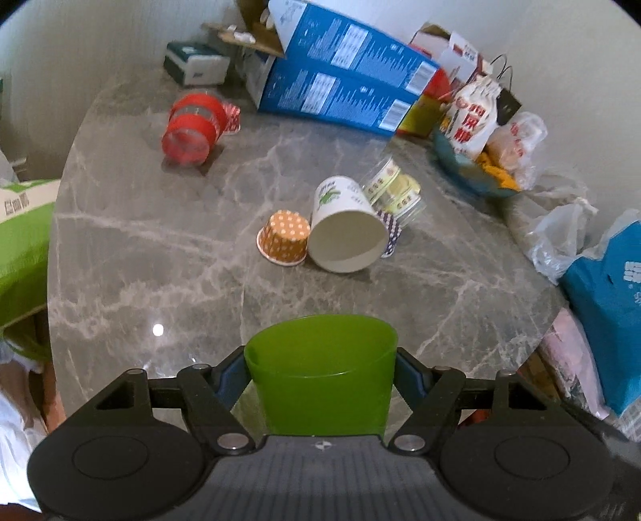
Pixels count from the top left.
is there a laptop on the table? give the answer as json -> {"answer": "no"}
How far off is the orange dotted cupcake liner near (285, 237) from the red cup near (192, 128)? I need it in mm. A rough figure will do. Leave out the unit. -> 153
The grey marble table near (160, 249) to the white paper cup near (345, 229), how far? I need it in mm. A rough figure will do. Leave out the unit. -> 157
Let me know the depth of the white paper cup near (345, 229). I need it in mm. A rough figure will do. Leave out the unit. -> 250
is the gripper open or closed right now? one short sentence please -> the gripper is open, with its jaws spread apart around an object.
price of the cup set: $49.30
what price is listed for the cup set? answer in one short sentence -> the cup set is listed at $49.30.
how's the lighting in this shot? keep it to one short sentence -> it's fairly bright, with a small light reflection on the tabletop.
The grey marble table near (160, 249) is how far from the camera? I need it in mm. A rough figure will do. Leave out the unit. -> 223
